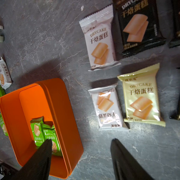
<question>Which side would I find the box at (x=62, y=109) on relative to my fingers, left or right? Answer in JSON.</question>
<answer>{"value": "left"}</answer>
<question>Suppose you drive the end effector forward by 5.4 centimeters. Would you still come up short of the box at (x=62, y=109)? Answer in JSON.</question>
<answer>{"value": true}</answer>
